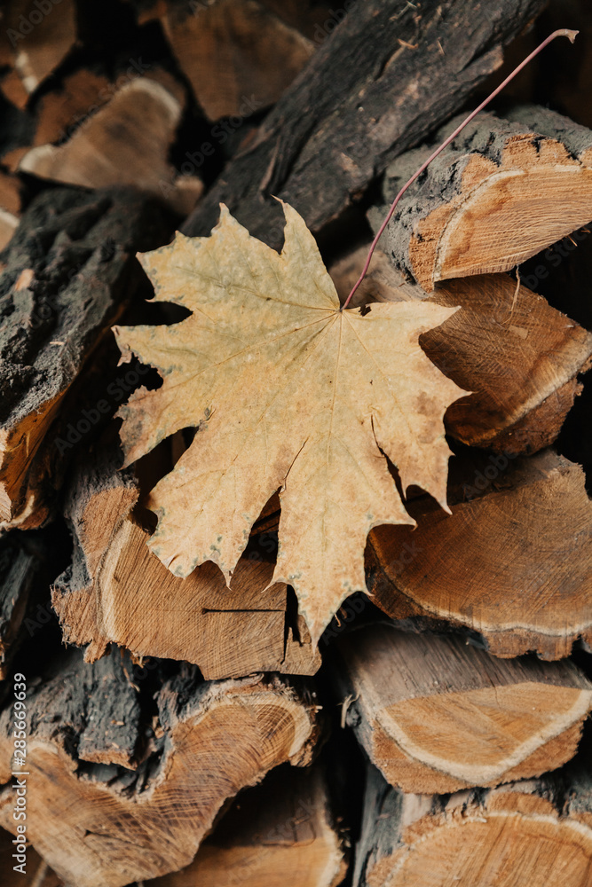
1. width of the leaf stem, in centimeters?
0.2
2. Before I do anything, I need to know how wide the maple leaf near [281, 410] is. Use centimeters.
14.5
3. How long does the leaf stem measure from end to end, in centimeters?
13.3
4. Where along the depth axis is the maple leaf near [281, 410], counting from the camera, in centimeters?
31.5
